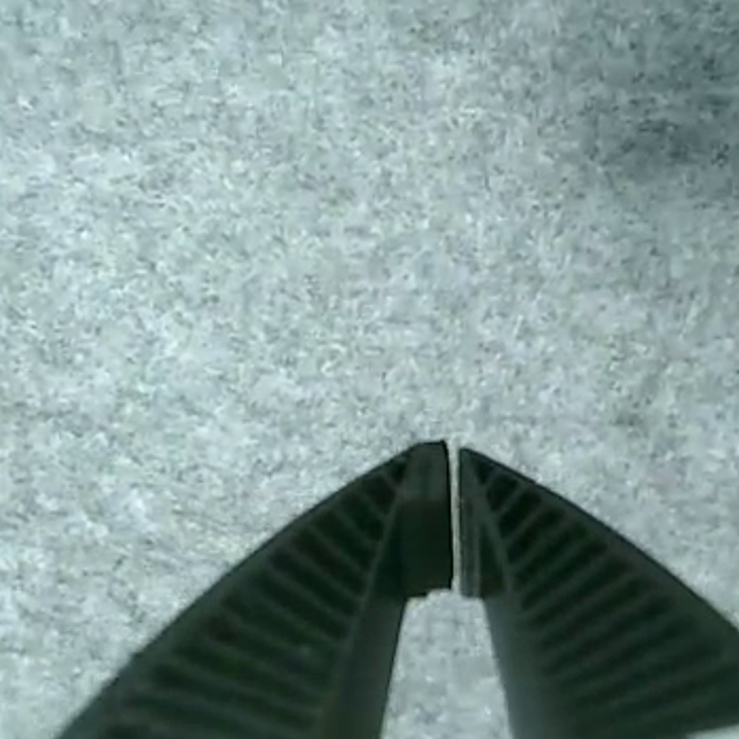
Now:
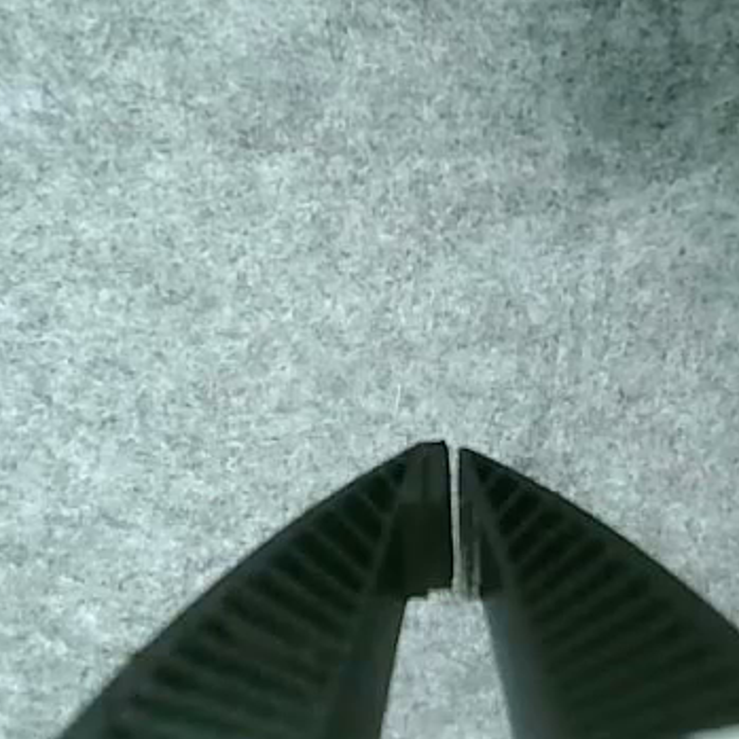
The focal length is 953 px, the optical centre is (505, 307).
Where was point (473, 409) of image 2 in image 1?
[590, 353]
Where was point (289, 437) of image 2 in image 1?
[397, 348]
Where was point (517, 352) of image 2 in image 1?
[649, 302]
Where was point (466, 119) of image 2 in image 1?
[656, 54]
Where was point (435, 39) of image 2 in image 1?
out of view
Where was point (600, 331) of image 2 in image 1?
[737, 296]
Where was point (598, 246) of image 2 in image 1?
out of view
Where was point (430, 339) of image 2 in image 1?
[565, 274]
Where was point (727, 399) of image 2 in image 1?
out of view
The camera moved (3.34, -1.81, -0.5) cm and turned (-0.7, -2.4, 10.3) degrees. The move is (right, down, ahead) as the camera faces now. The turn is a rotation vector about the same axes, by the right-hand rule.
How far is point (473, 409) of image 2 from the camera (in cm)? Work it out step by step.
In image 1: (590, 353)
Lens distortion: small
With the camera's turn undone = (590, 353) rotated by (0.7, 2.4, -10.3) degrees = (636, 322)
Shift in x = 636 − 473 = 163 px
Pixels from centre = 636 − 505 = 131 px
Depth = (focal length × move right − pixels from centre × move ahead) / shift = (953 × 3.34 − 131 × (-0.5)) / 163 = (3183.02 − (-65.5)) / 163 = 3248.52 / 163 = 19.9 cm
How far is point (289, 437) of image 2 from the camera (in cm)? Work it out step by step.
In image 1: (397, 348)
Lens distortion: small
With the camera's turn undone = (397, 348) rotated by (0.7, 2.4, -10.3) degrees = (445, 351)
Shift in x = 445 − 289 = 156 px
Pixels from centre = 445 − 505 = -60 px
Depth = (focal length × move right − pixels from centre × move ahead) / shift = (953 × 3.34 − (-60) × (-0.5)) / 156 = (3183.02 − 30) / 156 = 3153.02 / 156 = 20.2 cm
